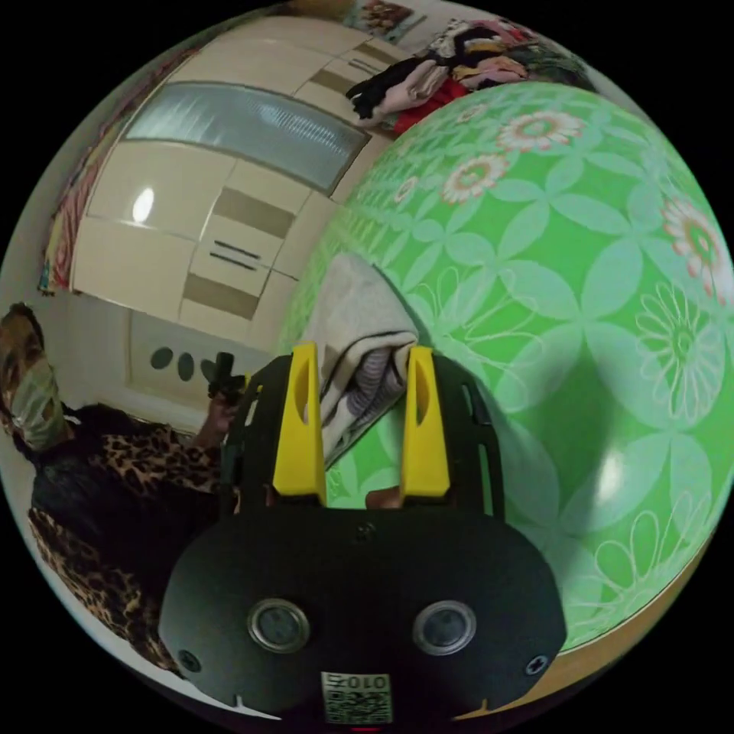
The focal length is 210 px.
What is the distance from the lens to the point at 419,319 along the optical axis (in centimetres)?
19.9

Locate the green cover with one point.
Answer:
(573, 290)

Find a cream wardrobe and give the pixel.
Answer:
(222,199)

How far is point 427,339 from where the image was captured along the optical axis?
186mm

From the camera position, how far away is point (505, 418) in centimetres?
11.5

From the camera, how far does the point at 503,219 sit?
0.442ft

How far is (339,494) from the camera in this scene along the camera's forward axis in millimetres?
233
